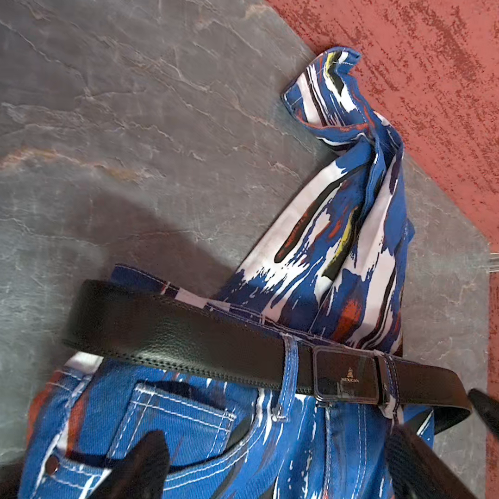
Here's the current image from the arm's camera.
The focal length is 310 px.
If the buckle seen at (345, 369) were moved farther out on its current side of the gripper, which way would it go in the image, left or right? Right.
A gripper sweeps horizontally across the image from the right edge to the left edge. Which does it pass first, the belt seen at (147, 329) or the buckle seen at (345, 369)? The buckle.
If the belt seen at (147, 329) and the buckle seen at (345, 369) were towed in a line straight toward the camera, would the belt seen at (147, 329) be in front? Yes.
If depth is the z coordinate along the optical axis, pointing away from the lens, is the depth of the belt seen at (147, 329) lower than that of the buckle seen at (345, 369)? Yes.
